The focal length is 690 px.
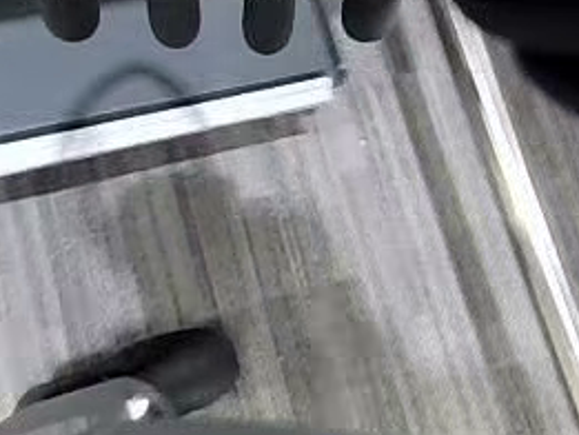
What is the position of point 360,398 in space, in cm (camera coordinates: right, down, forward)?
(6.3, 16.3, 65.7)

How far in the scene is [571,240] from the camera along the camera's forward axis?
75.7 cm

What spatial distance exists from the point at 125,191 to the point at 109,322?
0.377ft

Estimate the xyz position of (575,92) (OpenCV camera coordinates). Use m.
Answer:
(0.038, -0.017, 0.093)

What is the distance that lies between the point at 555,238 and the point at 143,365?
445mm

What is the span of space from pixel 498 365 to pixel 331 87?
13.19 inches

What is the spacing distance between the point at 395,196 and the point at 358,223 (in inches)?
1.94

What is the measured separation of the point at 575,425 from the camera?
714mm

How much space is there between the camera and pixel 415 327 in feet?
2.235

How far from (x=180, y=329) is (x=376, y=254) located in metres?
0.200

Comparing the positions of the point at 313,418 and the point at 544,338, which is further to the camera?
the point at 544,338

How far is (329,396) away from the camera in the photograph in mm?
648

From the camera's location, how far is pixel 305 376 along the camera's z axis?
645 millimetres

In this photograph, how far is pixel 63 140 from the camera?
46.4 cm

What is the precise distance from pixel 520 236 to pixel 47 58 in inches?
19.59

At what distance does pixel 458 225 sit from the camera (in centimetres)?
70.9

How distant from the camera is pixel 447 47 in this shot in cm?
73.5

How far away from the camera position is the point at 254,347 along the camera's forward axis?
24.99 inches

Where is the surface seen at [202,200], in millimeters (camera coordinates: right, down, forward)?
(-81, -16, 640)
